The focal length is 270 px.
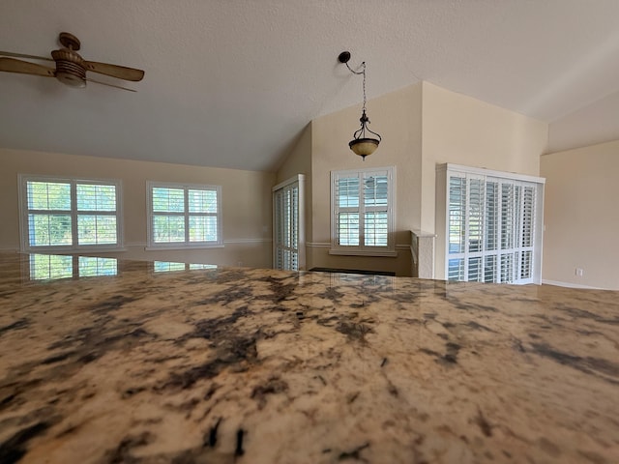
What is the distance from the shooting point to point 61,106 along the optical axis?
10.7ft

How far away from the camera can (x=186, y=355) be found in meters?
0.42

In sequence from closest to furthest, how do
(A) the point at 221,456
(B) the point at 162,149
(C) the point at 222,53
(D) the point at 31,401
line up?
(A) the point at 221,456 → (D) the point at 31,401 → (C) the point at 222,53 → (B) the point at 162,149

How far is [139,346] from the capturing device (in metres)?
0.45

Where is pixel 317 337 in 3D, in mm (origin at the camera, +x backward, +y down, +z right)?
(-482, 189, 15)

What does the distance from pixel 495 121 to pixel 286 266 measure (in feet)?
13.1

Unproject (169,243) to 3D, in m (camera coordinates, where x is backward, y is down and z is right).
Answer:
(-4.82, 0.20, -2.50)

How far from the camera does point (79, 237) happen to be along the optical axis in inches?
168

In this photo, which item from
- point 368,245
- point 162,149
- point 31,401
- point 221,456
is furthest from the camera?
point 162,149

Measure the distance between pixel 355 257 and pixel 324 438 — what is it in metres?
3.49

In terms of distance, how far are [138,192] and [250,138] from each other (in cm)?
215

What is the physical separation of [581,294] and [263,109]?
3.67 metres

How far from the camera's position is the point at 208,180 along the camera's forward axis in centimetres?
505

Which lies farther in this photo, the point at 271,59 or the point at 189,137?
the point at 189,137

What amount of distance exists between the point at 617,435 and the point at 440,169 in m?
3.63

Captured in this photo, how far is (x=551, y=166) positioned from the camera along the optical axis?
476cm

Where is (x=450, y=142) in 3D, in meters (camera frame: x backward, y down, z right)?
(-3.61, -1.20, 1.88)

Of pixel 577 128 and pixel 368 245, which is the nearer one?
pixel 368 245

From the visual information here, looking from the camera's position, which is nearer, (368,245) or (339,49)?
(339,49)

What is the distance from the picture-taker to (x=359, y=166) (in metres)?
3.65

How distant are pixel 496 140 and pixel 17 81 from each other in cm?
608

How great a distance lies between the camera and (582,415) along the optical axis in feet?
0.96

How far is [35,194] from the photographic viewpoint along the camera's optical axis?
404 centimetres
